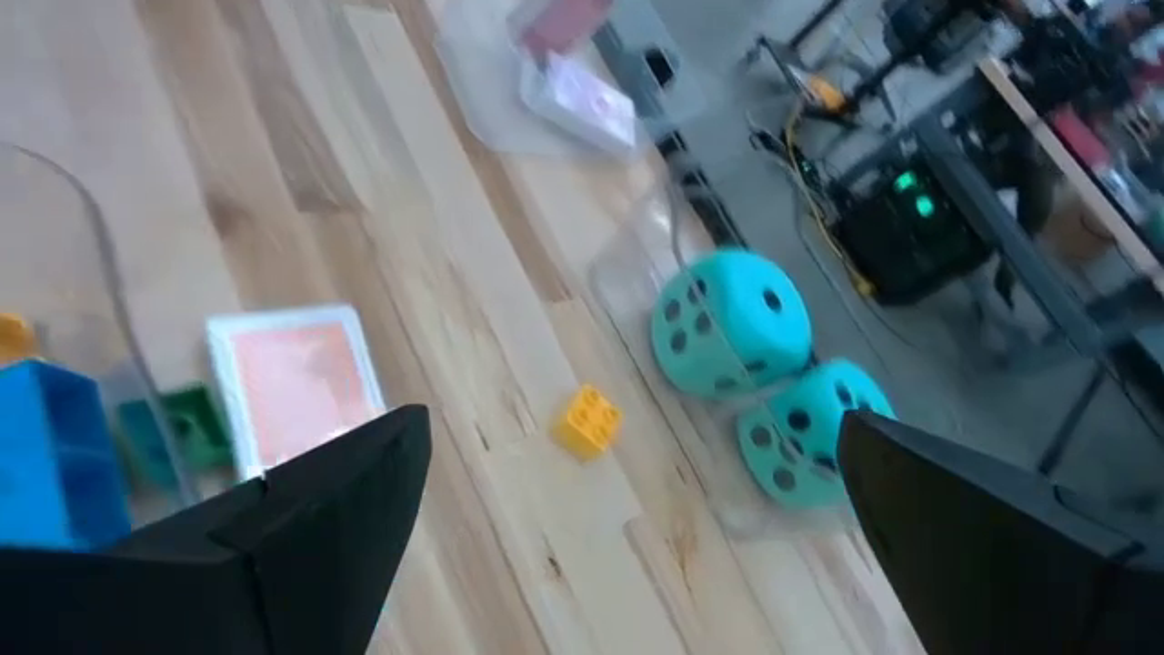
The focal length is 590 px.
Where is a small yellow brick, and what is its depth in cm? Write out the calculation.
Position in the image: (588, 419)
Opposite edges: (566, 451), (607, 399)
Apparent span = sqrt((607 - 566)**2 + (451 - 399)**2) = 66 px
Actual span ~ 4.0 cm
Distance = focal length * actual span / apparent span = 590 * 4.0 / 66 = 35.8 cm
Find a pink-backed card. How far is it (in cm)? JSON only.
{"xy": [293, 382], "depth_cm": 27.0}
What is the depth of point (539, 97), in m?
0.47
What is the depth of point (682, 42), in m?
2.94
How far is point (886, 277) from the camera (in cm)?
280.8
